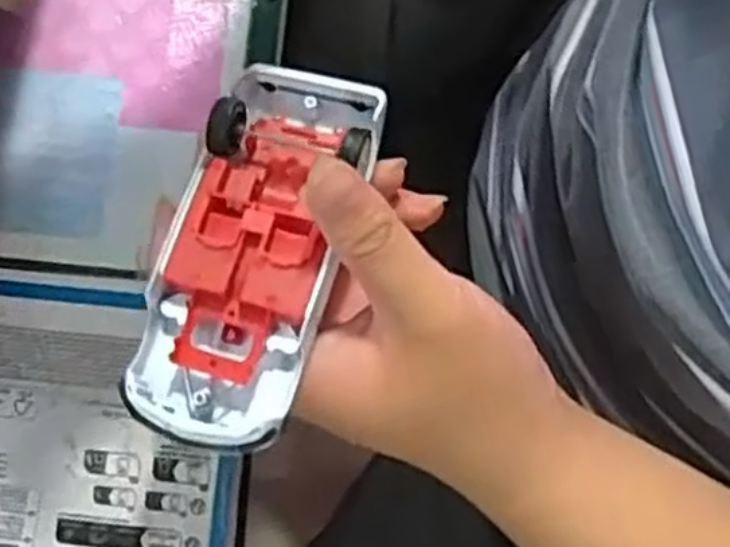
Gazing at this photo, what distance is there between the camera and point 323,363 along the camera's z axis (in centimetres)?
29.3

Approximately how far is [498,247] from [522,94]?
7.2 cm

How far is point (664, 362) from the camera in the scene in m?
0.359

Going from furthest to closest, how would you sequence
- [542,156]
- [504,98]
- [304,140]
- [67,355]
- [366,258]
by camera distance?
1. [504,98]
2. [542,156]
3. [67,355]
4. [304,140]
5. [366,258]

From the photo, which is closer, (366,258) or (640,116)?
(366,258)

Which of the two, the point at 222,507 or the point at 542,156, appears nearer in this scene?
the point at 222,507

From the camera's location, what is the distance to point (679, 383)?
0.356 meters

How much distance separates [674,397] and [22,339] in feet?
0.829

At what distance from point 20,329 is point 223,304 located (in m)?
0.110

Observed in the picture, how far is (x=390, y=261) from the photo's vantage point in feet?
0.896

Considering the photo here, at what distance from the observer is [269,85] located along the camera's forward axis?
0.318m

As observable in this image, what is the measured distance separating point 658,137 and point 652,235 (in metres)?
0.035

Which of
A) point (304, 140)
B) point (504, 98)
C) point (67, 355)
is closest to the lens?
point (304, 140)

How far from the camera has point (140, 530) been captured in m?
0.335

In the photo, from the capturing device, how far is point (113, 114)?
0.367 metres

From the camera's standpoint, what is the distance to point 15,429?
336 mm

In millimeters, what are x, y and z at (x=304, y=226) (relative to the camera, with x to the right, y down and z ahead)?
(-19, -15, 288)

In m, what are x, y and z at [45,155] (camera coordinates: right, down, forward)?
(-0.131, -0.048, 0.357)

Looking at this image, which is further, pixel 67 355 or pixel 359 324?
pixel 67 355

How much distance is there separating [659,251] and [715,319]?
2.9 cm

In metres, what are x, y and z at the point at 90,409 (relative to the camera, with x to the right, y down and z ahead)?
(-0.106, 0.053, 0.342)

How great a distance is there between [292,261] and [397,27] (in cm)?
27.6

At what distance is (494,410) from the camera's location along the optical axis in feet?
0.932
